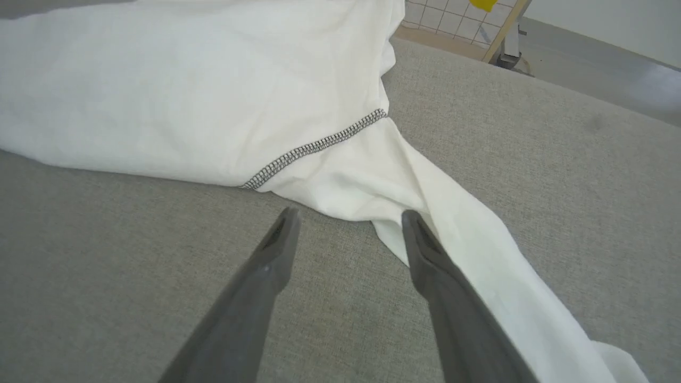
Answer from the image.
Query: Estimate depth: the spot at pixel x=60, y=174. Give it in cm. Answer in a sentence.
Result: The camera is 17.9 cm from the spot at pixel x=60, y=174.
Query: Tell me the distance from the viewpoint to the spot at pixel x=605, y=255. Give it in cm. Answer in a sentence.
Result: I'd estimate 17.6 cm.
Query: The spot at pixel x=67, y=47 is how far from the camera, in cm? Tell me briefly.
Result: About 17.4 cm from the camera.
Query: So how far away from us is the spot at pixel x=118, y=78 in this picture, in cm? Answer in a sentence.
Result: It's about 17.0 cm away.
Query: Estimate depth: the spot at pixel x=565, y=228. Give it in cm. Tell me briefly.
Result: Depth: 18.2 cm.
